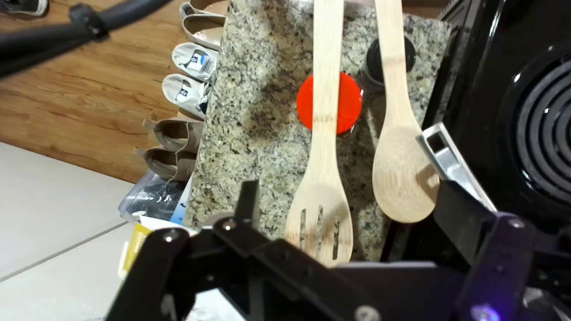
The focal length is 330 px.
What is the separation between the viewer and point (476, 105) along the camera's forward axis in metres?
0.344

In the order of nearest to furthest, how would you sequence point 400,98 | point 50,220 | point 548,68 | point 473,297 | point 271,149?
point 473,297 → point 400,98 → point 548,68 → point 271,149 → point 50,220

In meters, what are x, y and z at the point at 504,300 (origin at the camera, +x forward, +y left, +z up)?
(0.072, -0.048, -0.031)

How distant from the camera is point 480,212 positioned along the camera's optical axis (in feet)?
0.417

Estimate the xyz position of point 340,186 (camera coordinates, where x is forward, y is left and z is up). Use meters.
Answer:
(0.276, -0.046, -0.022)

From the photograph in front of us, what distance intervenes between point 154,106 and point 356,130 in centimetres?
121.4

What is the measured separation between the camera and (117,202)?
1209 millimetres

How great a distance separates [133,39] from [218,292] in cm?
132.1

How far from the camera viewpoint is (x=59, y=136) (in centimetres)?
152.4

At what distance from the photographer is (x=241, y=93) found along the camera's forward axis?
1.461ft

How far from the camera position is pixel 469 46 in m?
0.336

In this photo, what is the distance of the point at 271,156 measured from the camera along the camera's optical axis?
447 millimetres

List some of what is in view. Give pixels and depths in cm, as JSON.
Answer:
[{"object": "red-lidded jar", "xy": [348, 104], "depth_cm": 27.7}, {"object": "slotted wooden spatula", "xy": [320, 214], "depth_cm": 28.4}]

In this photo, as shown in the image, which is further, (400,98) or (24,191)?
(24,191)

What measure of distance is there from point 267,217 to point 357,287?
38.7 cm

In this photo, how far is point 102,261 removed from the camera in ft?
2.696

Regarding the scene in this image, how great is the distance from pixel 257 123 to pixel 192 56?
0.487 m

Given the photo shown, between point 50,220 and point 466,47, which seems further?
point 50,220
